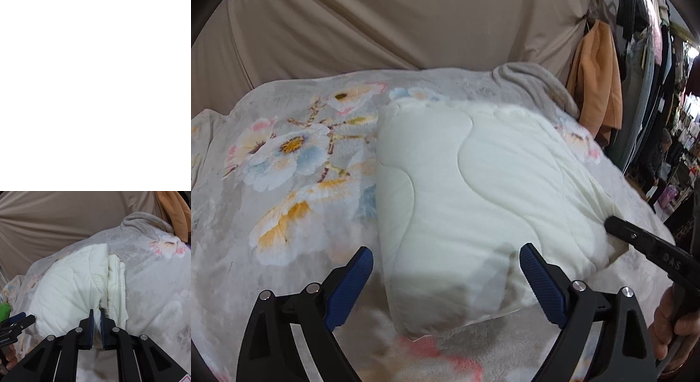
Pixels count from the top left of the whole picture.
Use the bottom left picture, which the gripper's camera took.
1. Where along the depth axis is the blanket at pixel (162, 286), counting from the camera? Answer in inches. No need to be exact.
7 in
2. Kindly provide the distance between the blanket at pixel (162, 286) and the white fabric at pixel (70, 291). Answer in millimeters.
221 mm
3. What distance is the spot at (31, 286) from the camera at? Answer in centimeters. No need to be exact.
57 cm
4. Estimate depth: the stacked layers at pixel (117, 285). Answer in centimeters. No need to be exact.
16 cm
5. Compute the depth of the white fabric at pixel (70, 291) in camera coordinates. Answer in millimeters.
154 mm
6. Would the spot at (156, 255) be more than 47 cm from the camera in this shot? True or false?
False
